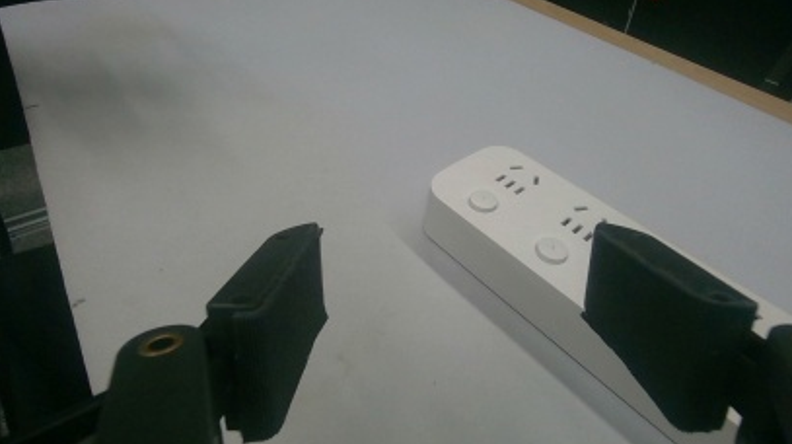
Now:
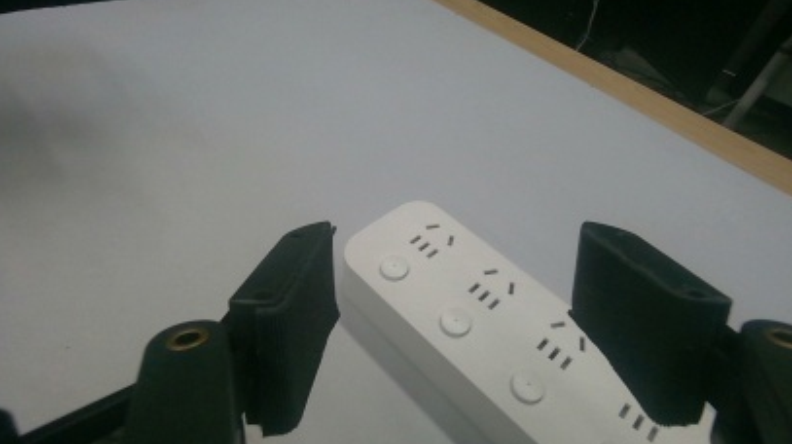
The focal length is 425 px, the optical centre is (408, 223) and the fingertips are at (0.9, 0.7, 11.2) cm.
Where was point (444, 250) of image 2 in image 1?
[531, 188]
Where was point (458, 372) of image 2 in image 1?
[559, 297]
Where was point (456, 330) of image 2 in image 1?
[554, 256]
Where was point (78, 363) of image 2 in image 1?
[172, 284]
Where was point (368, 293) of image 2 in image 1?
[459, 222]
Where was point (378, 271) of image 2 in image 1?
[467, 203]
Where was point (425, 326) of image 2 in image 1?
[521, 252]
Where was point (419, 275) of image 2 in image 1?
[508, 208]
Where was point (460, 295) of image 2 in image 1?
[553, 227]
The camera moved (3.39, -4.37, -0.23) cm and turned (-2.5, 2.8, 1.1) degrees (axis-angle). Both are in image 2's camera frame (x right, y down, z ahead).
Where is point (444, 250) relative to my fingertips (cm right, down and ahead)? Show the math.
Match in image 1: (531, 188)
Lens distortion: small
Without the rotation = (531, 188) rotated by (2.5, -2.8, -1.1) degrees = (508, 168)
Parallax in y = 168 - 250 = -82 px
Pixels from centre = 168 - 223 = -55 px
Depth = (focal length * move down - pixels from centre * move ahead) / parallax = (425 * (-4.37) - (-55) * (-0.23)) / (-82) = (-1857.25 - 12.65) / (-82) = -1869.9 / (-82) = 22.8 cm
Right of the camera = (x - centre x) * depth / focal length = (444 - 408) * 22.8 / 425 = 1.9 cm
Down from the camera = (y - centre y) * depth / focal length = (250 - 223) * 22.8 / 425 = 1.4 cm
Offset = (right, down, depth) - fingertips = (1.9, 1.4, 22.8) - (0.9, 0.7, 11.2) = (1.0, 0.7, 11.6) cm
Is that point where the fingertips would close? no
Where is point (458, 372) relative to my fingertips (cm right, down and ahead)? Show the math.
Match in image 1: (559, 297)
Lens distortion: small
Without the rotation = (559, 297) rotated by (2.5, -2.8, -1.1) degrees = (536, 274)
Parallax in y = 274 - 372 = -98 px
Pixels from centre = 274 - 223 = 51 px
Depth = (focal length * move down - pixels from centre * move ahead) / parallax = (425 * (-4.37) - 51 * (-0.23)) / (-98) = (-1857.25 - (-11.73)) / (-98) = -1845.52 / (-98) = 18.8 cm
Right of the camera = (x - centre x) * depth / focal length = (458 - 408) * 18.8 / 425 = 2.2 cm
Down from the camera = (y - centre y) * depth / focal length = (372 - 223) * 18.8 / 425 = 6.6 cm
Offset = (right, down, depth) - fingertips = (2.2, 6.6, 18.8) - (0.9, 0.7, 11.2) = (1.3, 5.9, 7.6) cm
Is that point where the fingertips would close? no
